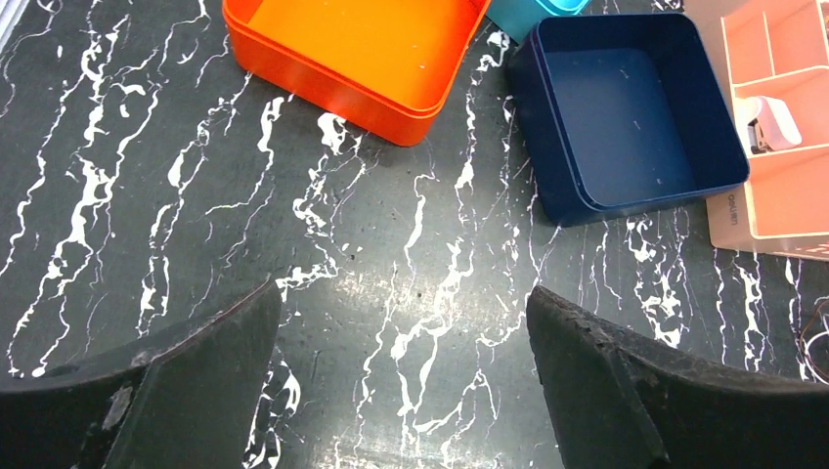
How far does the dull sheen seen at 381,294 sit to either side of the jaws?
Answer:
Left: 1.8 cm.
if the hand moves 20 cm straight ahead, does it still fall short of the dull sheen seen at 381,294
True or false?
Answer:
False.
